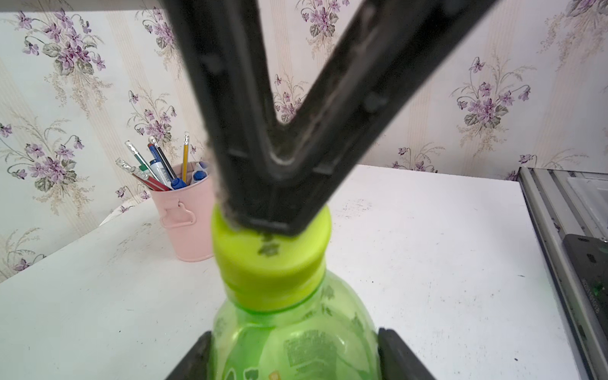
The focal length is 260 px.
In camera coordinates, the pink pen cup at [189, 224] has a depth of 14.0in.
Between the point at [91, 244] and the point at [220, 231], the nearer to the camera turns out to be the point at [220, 231].
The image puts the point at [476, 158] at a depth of 22.3in.
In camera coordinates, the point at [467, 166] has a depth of 22.9in.
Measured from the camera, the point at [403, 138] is 24.3in away.
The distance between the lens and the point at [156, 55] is 23.8in.
